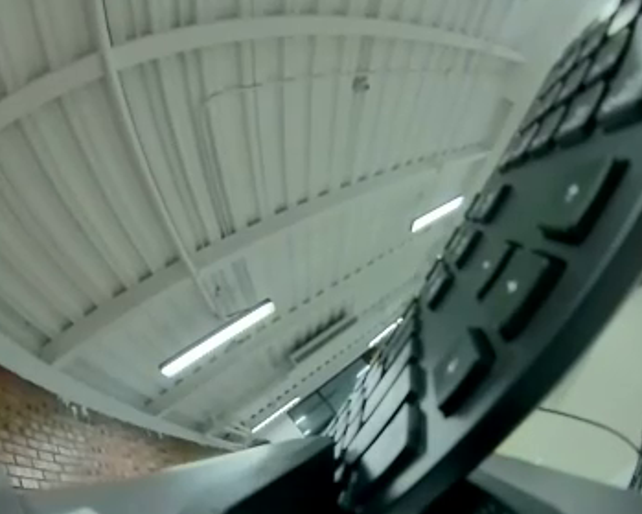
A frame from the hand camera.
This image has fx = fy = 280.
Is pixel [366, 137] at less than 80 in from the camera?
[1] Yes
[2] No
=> [2] No
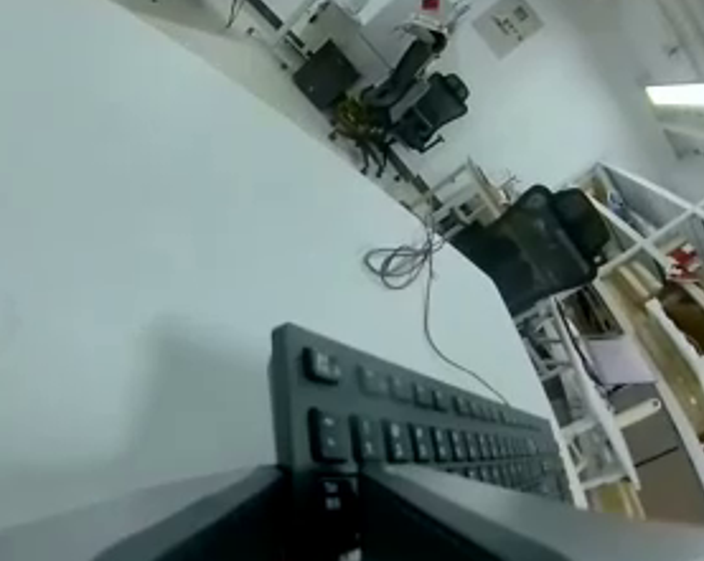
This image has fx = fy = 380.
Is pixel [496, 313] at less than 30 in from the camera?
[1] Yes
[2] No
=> [1] Yes
